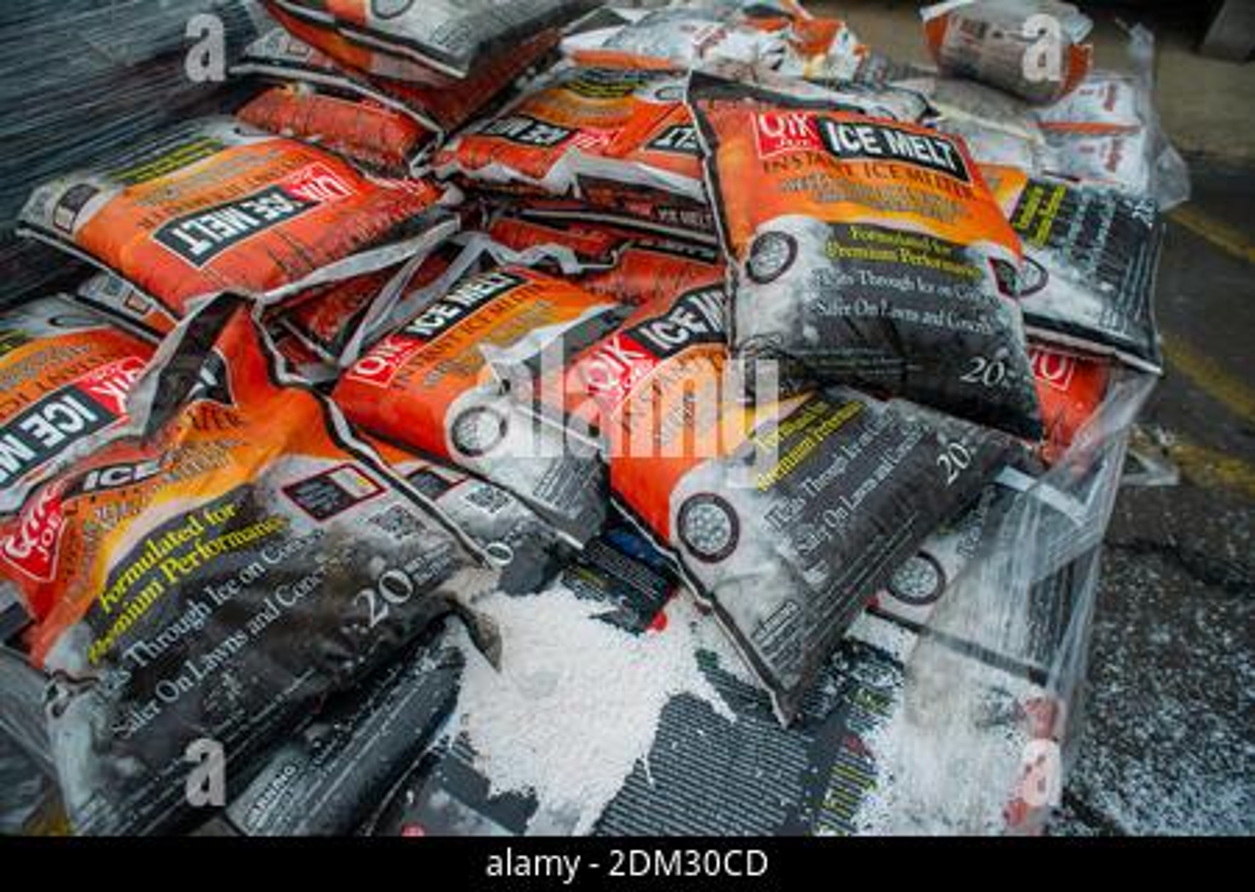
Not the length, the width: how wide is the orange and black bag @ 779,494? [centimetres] 29.0
